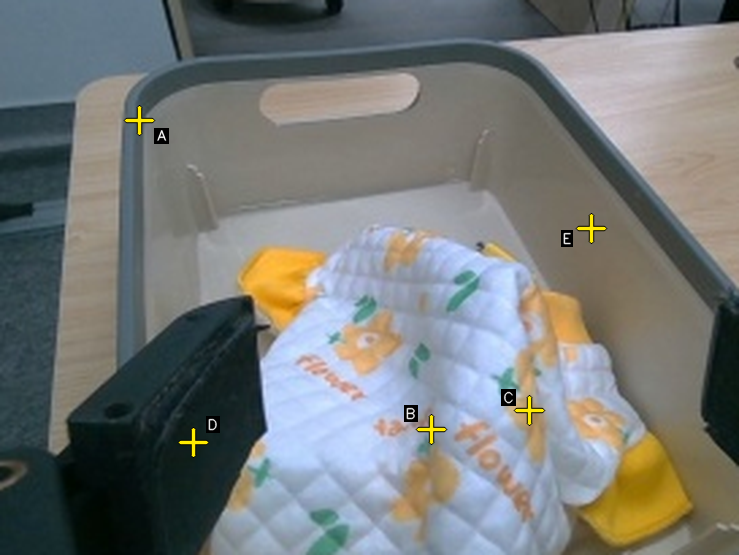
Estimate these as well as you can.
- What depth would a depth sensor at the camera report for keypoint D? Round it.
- 8 cm or so.
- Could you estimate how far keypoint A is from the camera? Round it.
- I'd estimate 25 cm.
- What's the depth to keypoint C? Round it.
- That's 16 cm.
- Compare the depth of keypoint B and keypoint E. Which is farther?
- It would be keypoint E.
